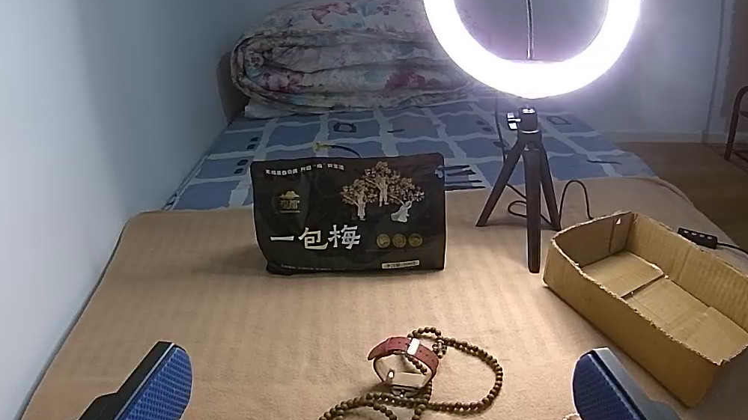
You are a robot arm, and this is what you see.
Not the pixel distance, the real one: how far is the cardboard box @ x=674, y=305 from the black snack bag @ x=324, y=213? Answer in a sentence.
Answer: The distance separating the cardboard box @ x=674, y=305 and the black snack bag @ x=324, y=213 is roughly 44.3 cm.
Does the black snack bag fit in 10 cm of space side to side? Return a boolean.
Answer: False
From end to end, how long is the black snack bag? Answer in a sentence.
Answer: Along its longest axis, the black snack bag measures 23.3 cm.
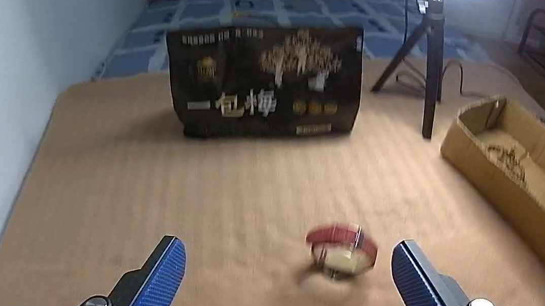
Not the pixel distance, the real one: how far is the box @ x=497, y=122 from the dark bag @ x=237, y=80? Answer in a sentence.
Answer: The distance separating the box @ x=497, y=122 and the dark bag @ x=237, y=80 is roughly 41.6 cm.
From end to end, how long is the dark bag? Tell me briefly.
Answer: Along its longest axis, the dark bag measures 23.3 cm.
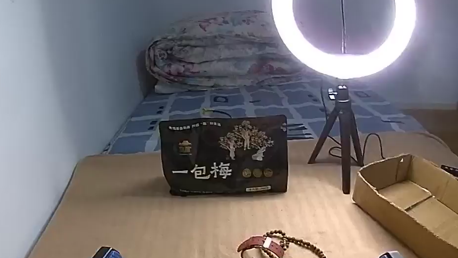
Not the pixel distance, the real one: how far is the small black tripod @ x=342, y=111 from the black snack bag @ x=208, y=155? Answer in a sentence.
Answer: The distance separating the small black tripod @ x=342, y=111 and the black snack bag @ x=208, y=155 is roughly 26.7 cm.
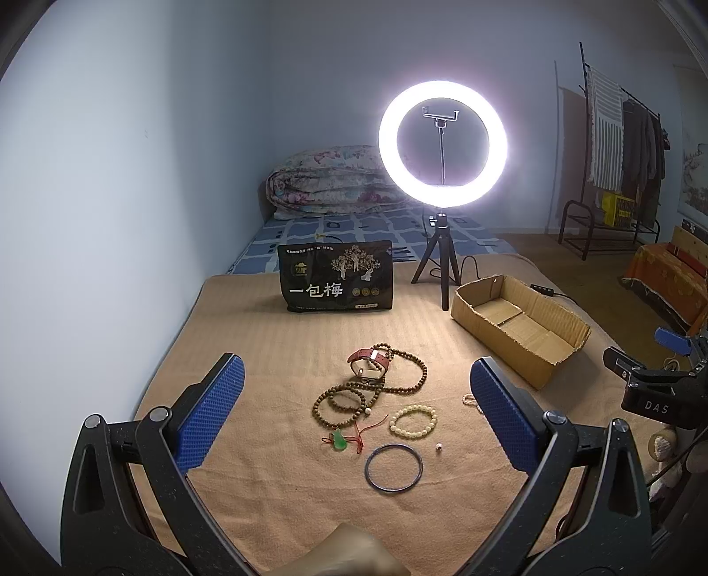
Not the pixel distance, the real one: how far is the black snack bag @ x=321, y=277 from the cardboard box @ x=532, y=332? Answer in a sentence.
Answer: The distance separating the black snack bag @ x=321, y=277 and the cardboard box @ x=532, y=332 is roughly 45.0 cm.
